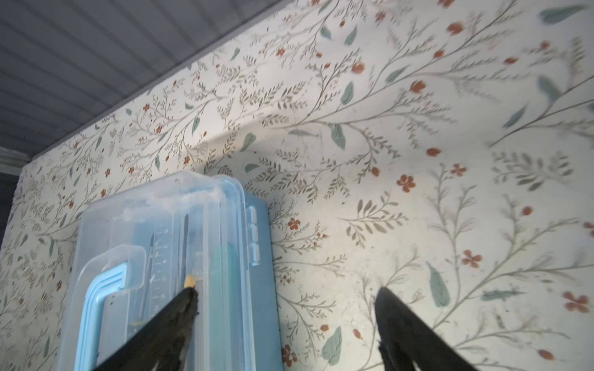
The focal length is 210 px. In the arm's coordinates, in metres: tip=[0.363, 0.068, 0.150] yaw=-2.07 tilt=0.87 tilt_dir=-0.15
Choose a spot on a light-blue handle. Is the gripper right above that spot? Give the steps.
Light-blue handle: at (108, 282)
Where the gripper would land: (335, 275)
Error right in the picture ≈ -0.159 m
Error up in the picture ≈ 0.001 m
Picture right, in the arm's axes = (cos(yaw), sin(yaw)) = (cos(-2.07), sin(-2.07)) = (-0.479, -0.878)
Picture up, in the arm's axes = (-sin(yaw), cos(yaw)) = (0.878, -0.479)
Move = error right × picture right + error up × picture up = -0.159 × (-0.479, -0.878) + 0.001 × (0.878, -0.479) = (0.077, 0.139) m
Goal = tip + move = (0.363, 0.068) + (0.077, 0.139) = (0.440, 0.207) m
Distance to move = √(0.077² + 0.139²) = 0.159 m
Lined up (within 0.02 m)? 0.159 ≥ 0.02, so no
